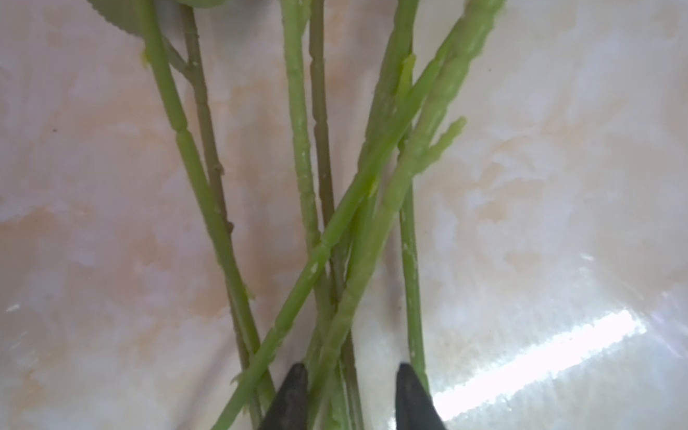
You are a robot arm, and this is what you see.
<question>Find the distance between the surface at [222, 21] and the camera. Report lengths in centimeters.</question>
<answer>approx. 11.8 centimeters</answer>
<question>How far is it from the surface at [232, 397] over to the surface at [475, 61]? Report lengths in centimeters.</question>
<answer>approx. 13.9 centimeters</answer>
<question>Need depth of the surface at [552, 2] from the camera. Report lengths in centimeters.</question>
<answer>approx. 10.7 centimeters</answer>
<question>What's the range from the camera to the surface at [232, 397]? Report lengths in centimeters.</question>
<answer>approx. 13.3 centimeters</answer>
